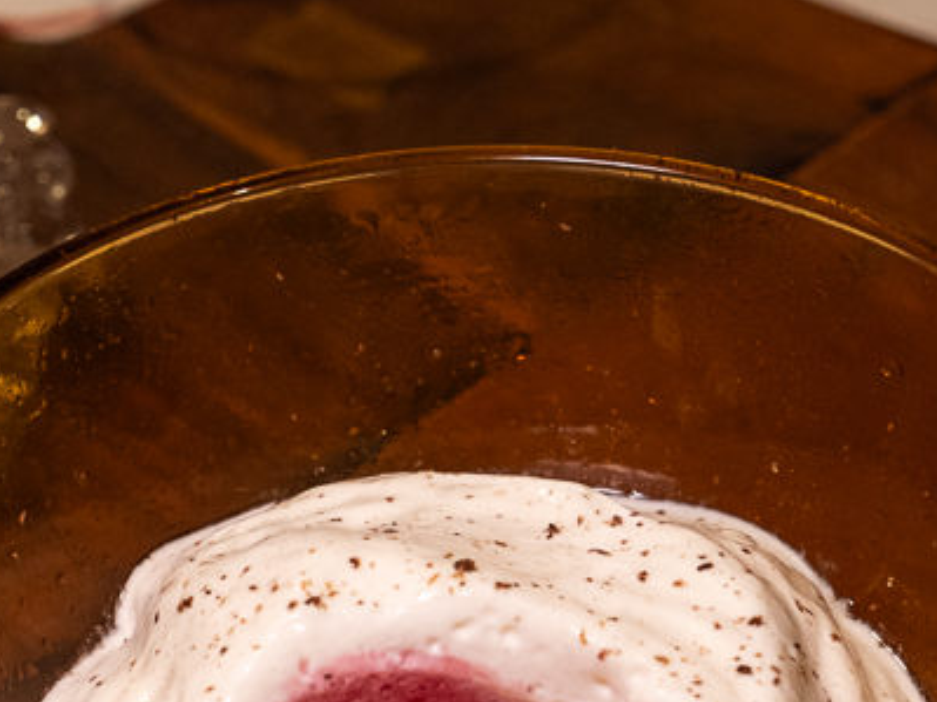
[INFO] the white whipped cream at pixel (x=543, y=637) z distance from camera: 31 centimeters
